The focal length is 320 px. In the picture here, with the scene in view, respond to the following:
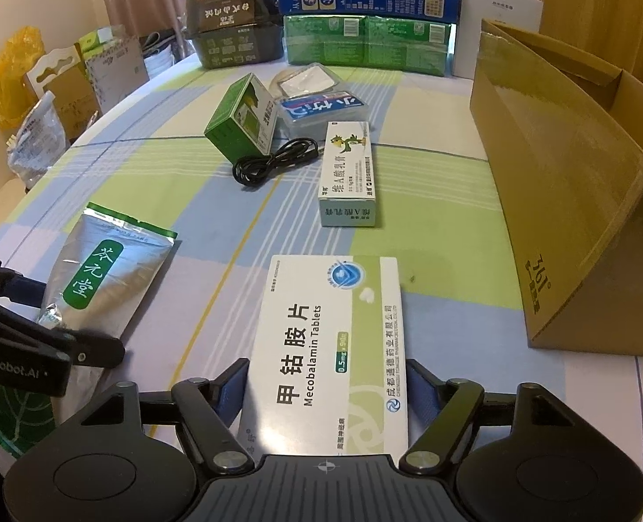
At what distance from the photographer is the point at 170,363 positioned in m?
0.171

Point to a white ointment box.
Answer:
(349, 172)

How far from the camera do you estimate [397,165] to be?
284 mm

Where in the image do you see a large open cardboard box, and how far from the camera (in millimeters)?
[568, 194], 129 millimeters

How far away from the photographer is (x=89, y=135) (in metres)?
0.422

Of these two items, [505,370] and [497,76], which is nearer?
[505,370]

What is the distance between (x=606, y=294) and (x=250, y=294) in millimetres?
200

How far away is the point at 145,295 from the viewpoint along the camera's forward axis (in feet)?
0.670

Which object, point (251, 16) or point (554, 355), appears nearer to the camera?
point (554, 355)

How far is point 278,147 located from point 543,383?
30.1 centimetres

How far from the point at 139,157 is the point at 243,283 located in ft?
0.843

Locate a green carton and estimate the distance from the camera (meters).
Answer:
(243, 119), 0.264 meters

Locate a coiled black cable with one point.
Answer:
[274, 163]

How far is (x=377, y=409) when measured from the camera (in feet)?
0.368

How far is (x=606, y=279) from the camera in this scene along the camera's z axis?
10.7 centimetres

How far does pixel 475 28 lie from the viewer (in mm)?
375

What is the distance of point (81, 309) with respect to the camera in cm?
15.5

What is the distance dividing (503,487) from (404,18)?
54.9 centimetres

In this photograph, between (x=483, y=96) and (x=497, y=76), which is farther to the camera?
(x=483, y=96)

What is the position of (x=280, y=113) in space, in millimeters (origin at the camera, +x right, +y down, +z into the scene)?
(-43, -155, 319)

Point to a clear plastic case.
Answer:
(323, 108)

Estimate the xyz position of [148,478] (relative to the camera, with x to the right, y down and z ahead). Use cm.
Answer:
(-3.2, 3.9, 4.4)
